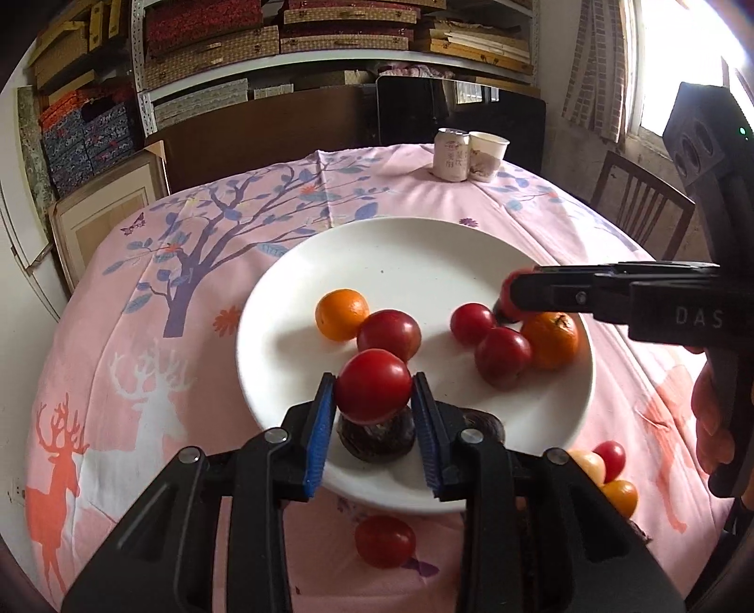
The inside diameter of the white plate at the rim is 24 centimeters.
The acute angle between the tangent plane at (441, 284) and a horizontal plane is 3°.
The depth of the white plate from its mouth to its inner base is 3 centimeters.
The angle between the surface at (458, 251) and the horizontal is 37°.
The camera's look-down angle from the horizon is 46°.
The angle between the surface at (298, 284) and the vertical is 53°.
